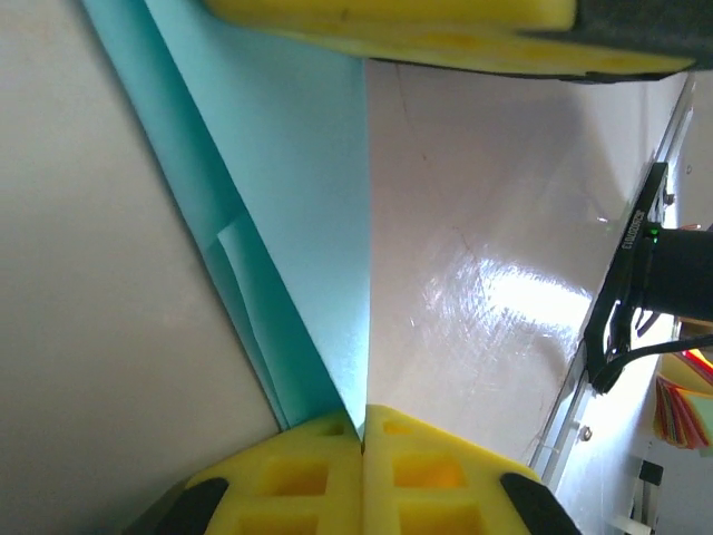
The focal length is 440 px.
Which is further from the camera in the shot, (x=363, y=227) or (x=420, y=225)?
(x=420, y=225)

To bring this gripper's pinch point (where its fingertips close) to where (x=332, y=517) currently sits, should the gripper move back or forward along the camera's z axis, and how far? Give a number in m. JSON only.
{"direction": "back", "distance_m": 0.038}

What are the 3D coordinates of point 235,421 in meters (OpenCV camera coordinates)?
(-0.021, 0.026, 0.074)

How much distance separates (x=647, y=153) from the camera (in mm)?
332

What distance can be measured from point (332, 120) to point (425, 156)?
36 millimetres

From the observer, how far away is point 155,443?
0.064 metres

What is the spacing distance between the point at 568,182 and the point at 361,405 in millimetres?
155

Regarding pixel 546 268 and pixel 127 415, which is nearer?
pixel 127 415

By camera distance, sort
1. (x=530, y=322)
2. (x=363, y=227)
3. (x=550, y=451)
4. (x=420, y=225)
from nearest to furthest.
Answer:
1. (x=363, y=227)
2. (x=420, y=225)
3. (x=530, y=322)
4. (x=550, y=451)

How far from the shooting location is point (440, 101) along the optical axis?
4.22 inches

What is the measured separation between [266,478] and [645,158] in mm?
367

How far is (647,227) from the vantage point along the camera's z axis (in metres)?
0.307

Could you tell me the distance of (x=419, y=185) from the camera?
105 mm

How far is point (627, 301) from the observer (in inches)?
11.92

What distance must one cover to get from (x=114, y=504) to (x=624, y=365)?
0.287m

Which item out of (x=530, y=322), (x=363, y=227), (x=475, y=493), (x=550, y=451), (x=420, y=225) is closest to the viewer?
(x=475, y=493)

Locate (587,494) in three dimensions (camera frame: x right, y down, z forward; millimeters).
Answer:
(180, 177, 338)

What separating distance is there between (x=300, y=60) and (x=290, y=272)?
0.109 ft

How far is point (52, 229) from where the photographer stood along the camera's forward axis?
0.165ft

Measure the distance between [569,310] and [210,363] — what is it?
20.6cm

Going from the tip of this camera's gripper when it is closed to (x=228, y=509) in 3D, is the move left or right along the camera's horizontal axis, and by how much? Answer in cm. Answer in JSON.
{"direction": "left", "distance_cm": 1.8}

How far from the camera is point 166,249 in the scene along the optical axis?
0.200 ft

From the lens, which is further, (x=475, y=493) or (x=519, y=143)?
(x=519, y=143)

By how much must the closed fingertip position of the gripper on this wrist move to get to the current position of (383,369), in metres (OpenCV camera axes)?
(0.005, -0.010, 0.012)

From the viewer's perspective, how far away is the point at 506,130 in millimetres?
137

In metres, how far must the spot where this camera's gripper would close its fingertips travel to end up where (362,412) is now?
0.012

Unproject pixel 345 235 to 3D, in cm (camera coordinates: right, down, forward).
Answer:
(-0.2, -0.6, 8.2)
